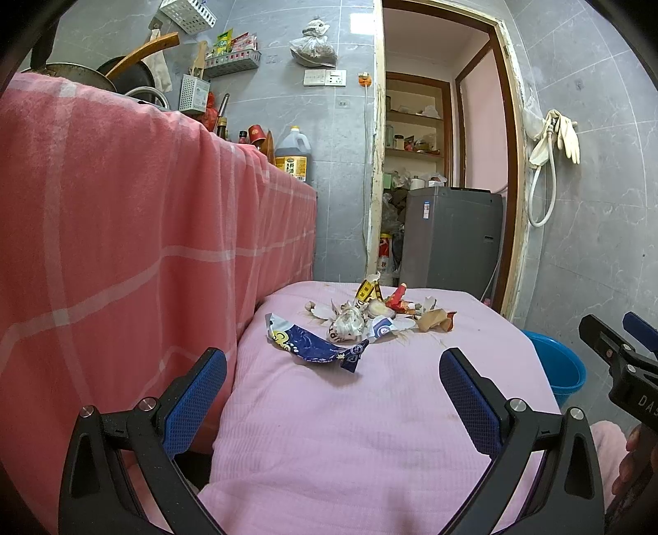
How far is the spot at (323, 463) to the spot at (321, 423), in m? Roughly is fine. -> 0.04m.
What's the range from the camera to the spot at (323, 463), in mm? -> 151mm.
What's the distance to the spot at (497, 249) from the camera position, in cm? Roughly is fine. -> 128cm.
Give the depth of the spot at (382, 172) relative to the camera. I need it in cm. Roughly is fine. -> 89cm.
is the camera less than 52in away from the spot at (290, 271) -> Yep.
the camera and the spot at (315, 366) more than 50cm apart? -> Nope.
